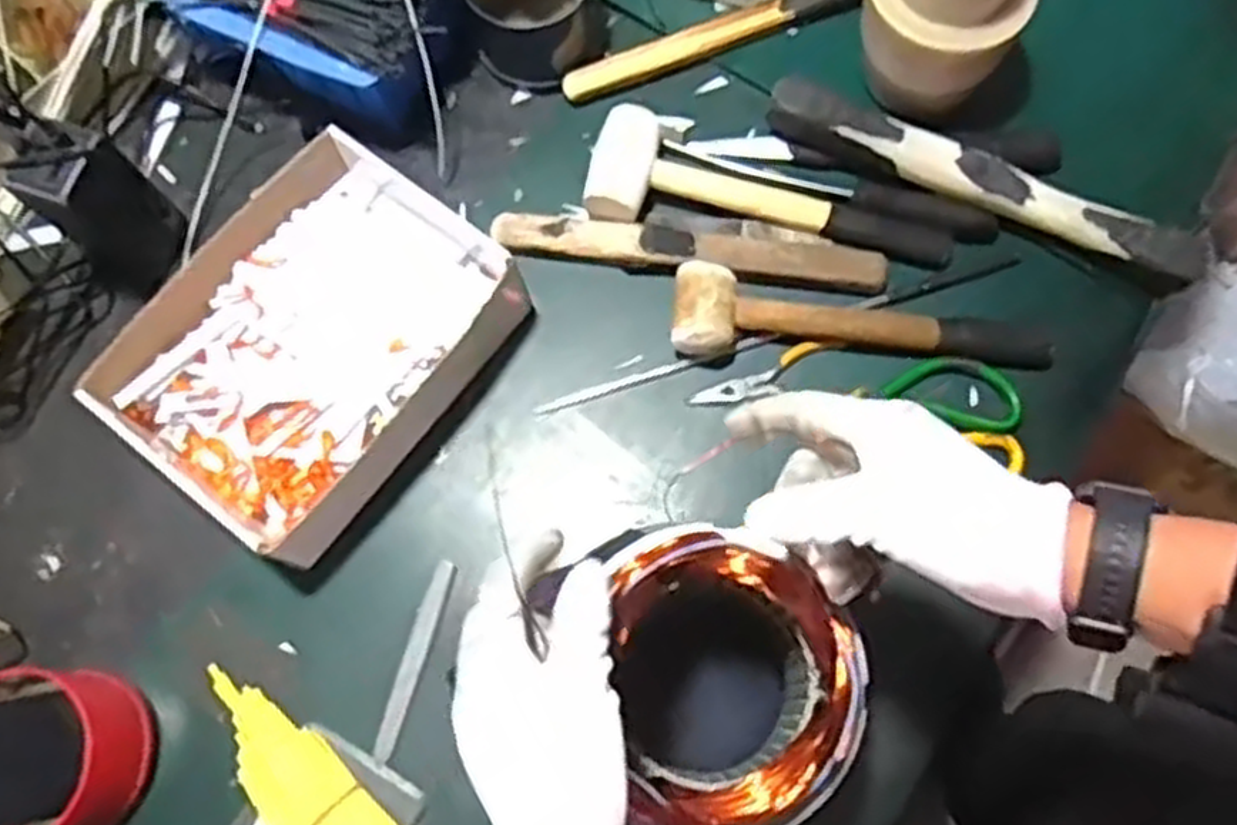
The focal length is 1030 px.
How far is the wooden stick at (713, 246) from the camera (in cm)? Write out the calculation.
Opposite edges: (489, 226), (887, 274)
Real size ≈ 28.8 cm
Size in pixels = sqrt((887 - 489)^2 + (274 - 226)^2) = 401 px
Depth = focal length * real size / size in pixels = 1030 * 28.8 / 401 = 74.0 cm
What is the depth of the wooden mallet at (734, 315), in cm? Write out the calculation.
Opposite edges: (672, 334), (1050, 344)
Real size ≈ 25.7 cm
Size in pixels = sqrt((1050 - 672)^2 + (344 - 334)^2) = 378 px
Depth = focal length * real size / size in pixels = 1030 * 25.7 / 378 = 70.0 cm
